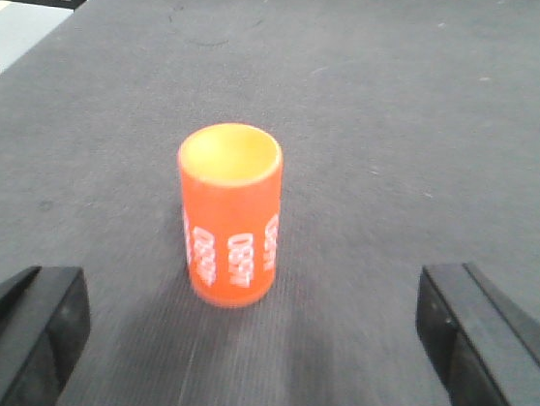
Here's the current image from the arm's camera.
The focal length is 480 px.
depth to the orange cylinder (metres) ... 0.189
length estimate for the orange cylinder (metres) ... 0.087
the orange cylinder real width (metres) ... 0.041
